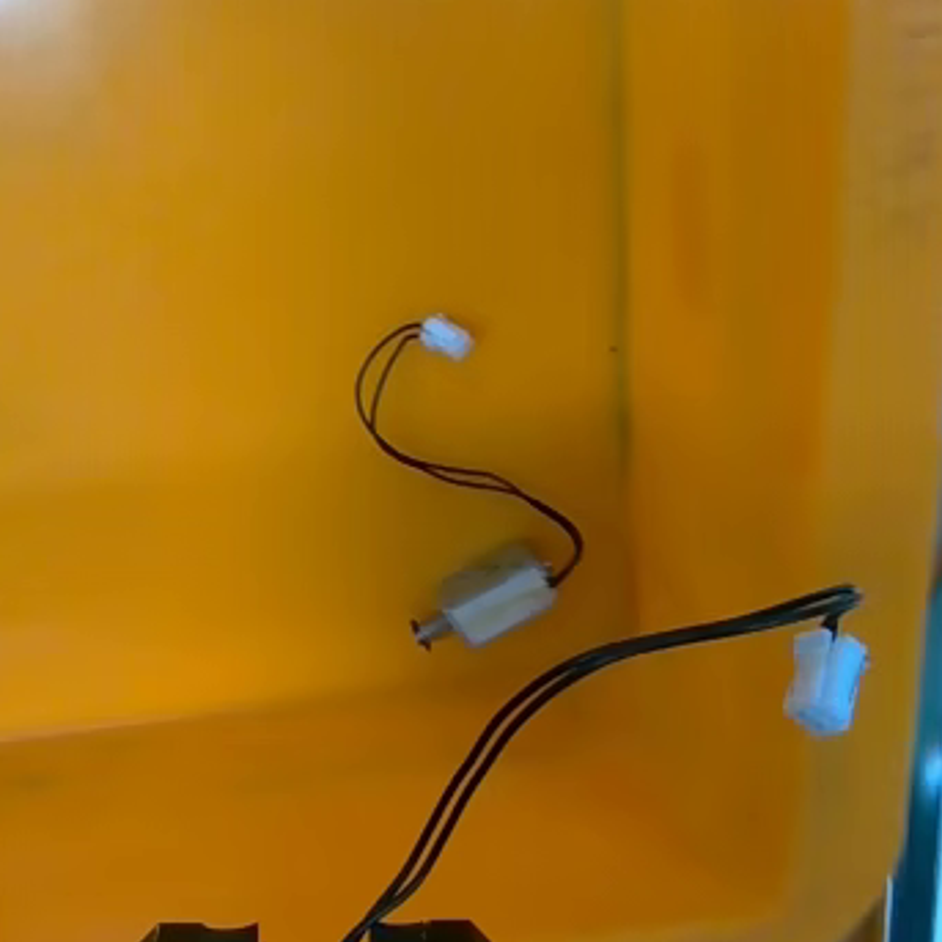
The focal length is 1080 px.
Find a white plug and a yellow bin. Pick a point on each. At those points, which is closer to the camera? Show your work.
White plug: pixel (828, 676), depth ~ 14.6 cm
Yellow bin: pixel (67, 102), depth ~ 17.6 cm
Compare the depths: 14.6 < 17.6
Closer: white plug
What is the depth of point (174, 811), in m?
0.204
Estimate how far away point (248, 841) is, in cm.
19.5
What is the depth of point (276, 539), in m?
0.208
